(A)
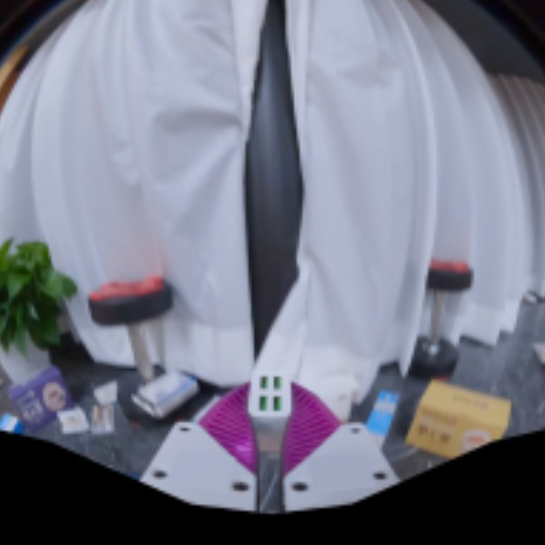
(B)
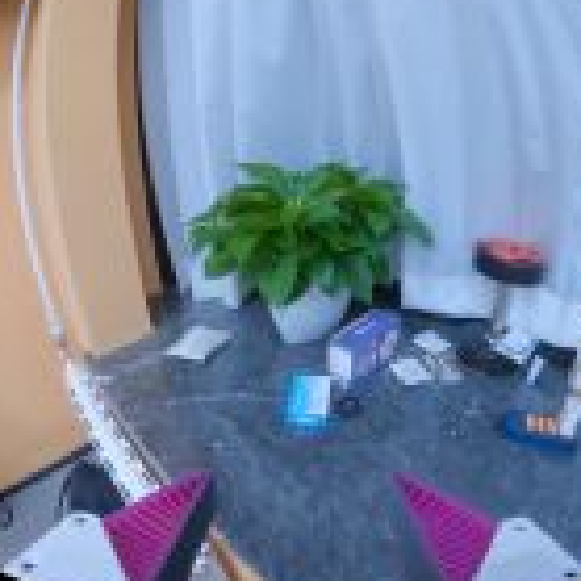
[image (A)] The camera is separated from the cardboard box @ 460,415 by 9.0 inches.
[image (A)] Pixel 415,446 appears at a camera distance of 11.2 inches.
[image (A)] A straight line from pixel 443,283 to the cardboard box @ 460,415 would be 10.9 inches long.
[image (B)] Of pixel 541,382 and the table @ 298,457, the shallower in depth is the table @ 298,457.
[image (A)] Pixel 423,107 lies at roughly 13.4 inches from the camera.
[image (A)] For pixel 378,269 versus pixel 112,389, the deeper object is pixel 112,389.
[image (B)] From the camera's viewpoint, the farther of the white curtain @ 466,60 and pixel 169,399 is pixel 169,399.
